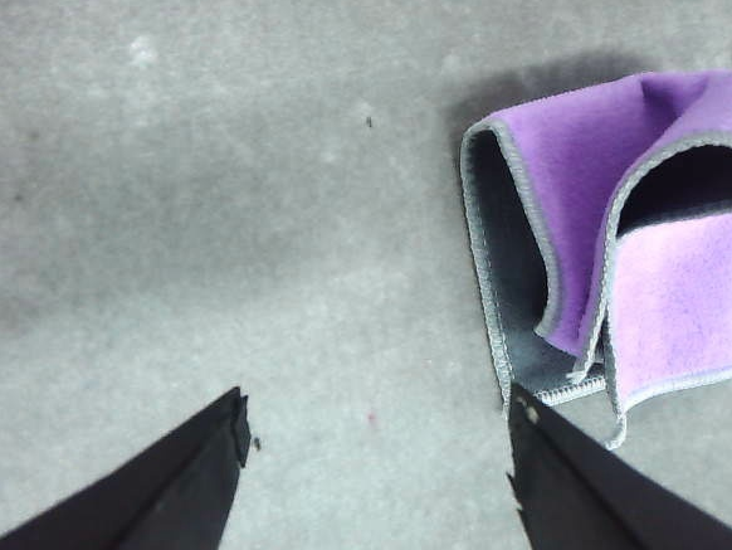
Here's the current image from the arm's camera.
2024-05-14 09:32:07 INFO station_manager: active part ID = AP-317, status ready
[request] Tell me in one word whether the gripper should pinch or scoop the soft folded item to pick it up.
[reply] Pinch
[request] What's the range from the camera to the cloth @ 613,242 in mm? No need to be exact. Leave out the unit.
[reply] 187
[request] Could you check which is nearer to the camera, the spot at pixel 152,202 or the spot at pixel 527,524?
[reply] spot at pixel 527,524
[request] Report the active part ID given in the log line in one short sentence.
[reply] The active part ID is AP-317.
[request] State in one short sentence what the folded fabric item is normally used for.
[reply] It is normally used for wiping and cleaning surfaces.
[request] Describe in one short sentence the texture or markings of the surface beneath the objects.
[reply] The surface is grey and mottled, with a few small dark specks.
